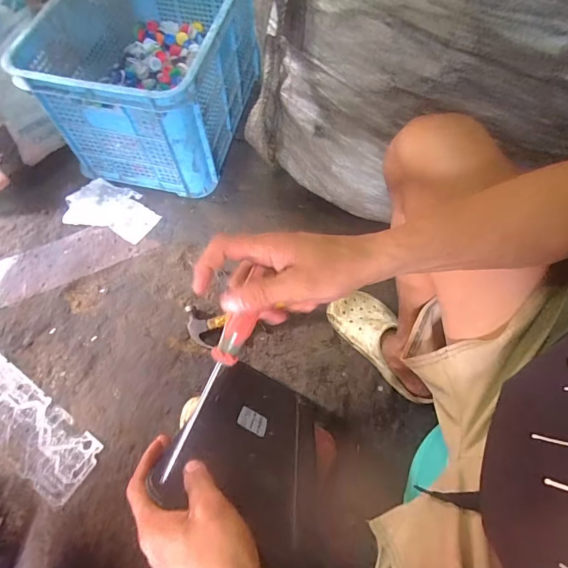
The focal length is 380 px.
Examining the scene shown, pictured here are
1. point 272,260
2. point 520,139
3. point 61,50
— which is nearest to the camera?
point 272,260

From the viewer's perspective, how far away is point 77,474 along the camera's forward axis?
676 mm

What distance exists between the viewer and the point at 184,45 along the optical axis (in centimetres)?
98.4

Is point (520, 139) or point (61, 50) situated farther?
point (61, 50)

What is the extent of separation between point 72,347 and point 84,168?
0.420 m

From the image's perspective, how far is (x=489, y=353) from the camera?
0.430 metres

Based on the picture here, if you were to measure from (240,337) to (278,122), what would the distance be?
630mm

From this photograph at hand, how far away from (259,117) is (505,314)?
1.626ft

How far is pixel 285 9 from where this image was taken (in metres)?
0.533

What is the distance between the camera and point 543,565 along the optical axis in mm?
283

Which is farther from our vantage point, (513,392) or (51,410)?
(51,410)

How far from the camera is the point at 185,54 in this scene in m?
0.963

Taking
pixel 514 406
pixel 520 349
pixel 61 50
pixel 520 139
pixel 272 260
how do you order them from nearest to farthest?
1. pixel 272 260
2. pixel 514 406
3. pixel 520 349
4. pixel 520 139
5. pixel 61 50

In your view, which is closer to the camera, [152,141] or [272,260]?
[272,260]

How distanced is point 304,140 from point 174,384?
21.65 inches

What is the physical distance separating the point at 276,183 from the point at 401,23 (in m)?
0.517

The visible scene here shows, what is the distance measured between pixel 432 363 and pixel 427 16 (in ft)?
1.360

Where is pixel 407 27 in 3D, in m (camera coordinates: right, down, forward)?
(0.146, -0.304, 0.433)

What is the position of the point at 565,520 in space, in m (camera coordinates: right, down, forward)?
(0.204, 0.170, 0.286)

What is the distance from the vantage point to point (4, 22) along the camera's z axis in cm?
73.2

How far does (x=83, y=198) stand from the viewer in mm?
893

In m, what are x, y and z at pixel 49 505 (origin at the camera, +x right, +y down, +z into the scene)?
(-0.384, 0.359, 0.657)

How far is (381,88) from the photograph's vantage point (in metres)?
0.523
